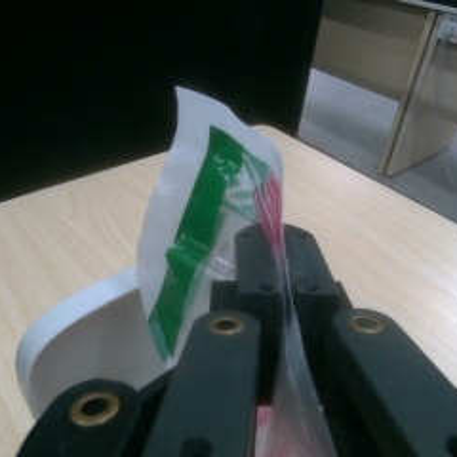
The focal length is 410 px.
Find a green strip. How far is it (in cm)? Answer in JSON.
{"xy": [195, 242], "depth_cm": 12.6}
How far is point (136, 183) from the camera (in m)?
0.50
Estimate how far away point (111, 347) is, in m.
0.15
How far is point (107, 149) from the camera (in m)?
0.70
